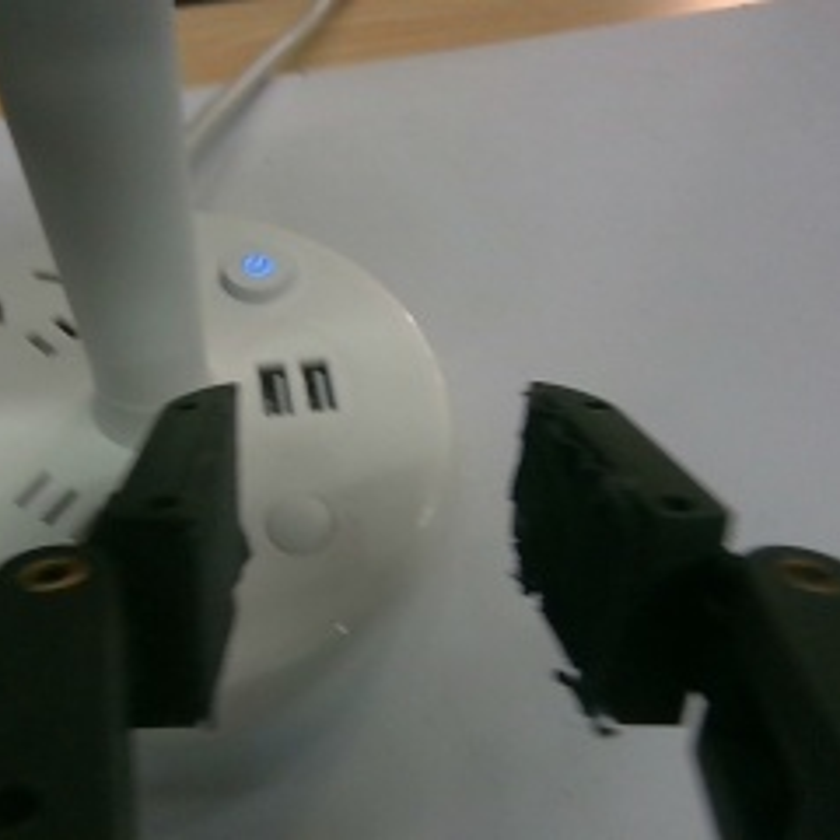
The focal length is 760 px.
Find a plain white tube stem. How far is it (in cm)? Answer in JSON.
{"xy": [82, 54], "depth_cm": 8.2}
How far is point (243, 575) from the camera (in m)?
0.129
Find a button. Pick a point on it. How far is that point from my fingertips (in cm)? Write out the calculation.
Where the fingertips would meet: at (376, 470), depth ≈ 11.4 cm
Button: at (257, 271), depth ≈ 16.9 cm
Forward = object depth − fingertip depth = 16.9 − 11.4 = 5.5 cm
Right of the fingertips ≈ -2.2 cm
Down from the fingertips ≈ -4.1 cm
Straight-line distance = √(forward² + right² + down²) = √(5.5² + (-2.2)² + (-4.1)²) = 7.2 cm
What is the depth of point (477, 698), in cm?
14.8
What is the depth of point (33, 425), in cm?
14.4
